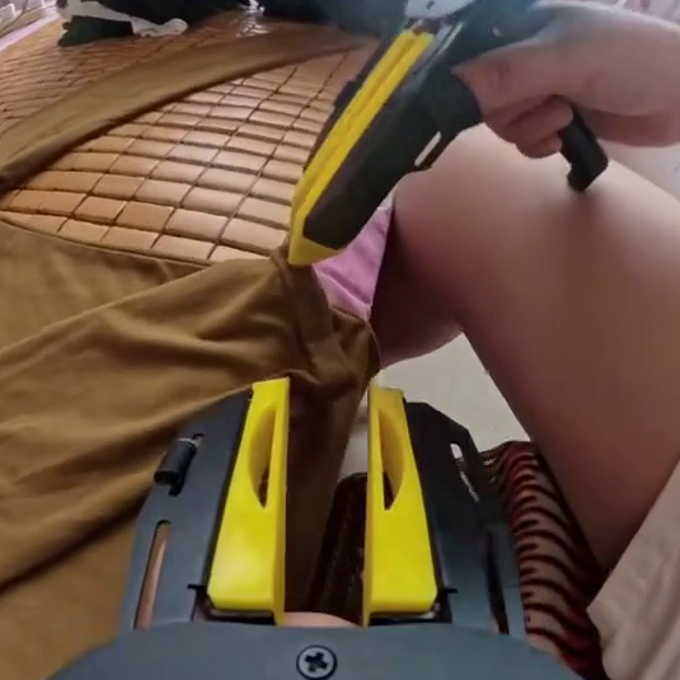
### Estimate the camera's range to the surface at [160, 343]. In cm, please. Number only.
16.4

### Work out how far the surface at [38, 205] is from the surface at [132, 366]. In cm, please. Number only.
17.9

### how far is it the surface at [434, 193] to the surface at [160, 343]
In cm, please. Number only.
21.0

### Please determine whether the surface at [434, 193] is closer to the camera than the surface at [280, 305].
No

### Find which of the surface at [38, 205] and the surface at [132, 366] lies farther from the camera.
surface at [38, 205]

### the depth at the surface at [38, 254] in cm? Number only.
18.2

